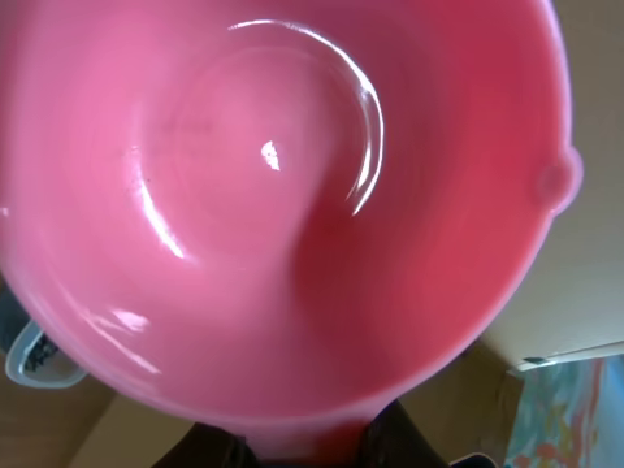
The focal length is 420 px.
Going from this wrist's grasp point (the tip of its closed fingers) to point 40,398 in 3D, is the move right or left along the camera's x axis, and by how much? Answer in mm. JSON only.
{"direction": "left", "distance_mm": 373}

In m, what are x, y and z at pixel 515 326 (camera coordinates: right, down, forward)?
(0.361, 0.165, 0.747)

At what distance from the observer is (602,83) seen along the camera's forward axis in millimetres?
331

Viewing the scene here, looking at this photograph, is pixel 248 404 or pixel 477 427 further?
pixel 477 427

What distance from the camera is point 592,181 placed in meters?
0.410

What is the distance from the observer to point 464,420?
0.907 m

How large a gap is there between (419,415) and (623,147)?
68.0 centimetres

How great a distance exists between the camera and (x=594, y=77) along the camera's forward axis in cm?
32.9

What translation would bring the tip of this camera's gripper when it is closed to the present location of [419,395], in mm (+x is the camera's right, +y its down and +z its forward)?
(226, 305, 786)

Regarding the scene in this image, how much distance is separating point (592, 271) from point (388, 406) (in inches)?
22.06

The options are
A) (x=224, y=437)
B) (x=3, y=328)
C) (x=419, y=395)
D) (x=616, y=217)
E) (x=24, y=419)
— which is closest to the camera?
(x=224, y=437)

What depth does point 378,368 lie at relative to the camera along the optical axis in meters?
0.075

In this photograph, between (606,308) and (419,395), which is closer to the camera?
(606,308)

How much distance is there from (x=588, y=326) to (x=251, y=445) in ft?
2.384

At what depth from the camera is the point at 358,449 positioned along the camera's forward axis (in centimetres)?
7.4

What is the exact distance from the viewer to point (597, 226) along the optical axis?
456 mm

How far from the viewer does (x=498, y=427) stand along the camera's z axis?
0.938 m

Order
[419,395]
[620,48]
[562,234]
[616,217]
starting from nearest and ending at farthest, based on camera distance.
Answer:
[620,48] → [616,217] → [562,234] → [419,395]

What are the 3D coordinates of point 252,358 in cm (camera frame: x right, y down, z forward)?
(-1.1, 2.3, 7.8)

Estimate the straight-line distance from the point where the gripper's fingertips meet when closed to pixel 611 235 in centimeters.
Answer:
49.1

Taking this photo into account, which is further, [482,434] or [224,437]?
[482,434]

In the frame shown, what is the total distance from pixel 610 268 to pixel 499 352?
1.394ft

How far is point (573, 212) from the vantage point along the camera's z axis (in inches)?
17.87

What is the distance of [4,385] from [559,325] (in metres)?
0.783

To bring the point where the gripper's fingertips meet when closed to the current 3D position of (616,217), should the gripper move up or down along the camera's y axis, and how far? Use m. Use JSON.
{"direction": "up", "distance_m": 0.051}

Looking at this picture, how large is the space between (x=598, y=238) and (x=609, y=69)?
0.726 feet

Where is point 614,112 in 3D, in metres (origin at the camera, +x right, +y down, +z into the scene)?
(0.248, -0.100, 0.345)
